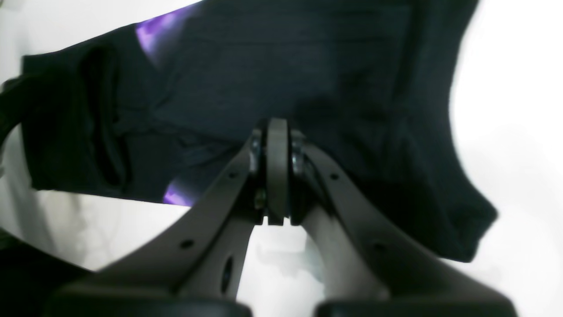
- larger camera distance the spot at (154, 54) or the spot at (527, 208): The spot at (154, 54).
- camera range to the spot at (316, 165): 8.9 centimeters.
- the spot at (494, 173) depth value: 15.4 centimeters.
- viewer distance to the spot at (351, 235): 6.1 centimeters.
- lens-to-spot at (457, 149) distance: 15.4 centimeters.
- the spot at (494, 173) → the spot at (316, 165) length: 14.2 centimeters.
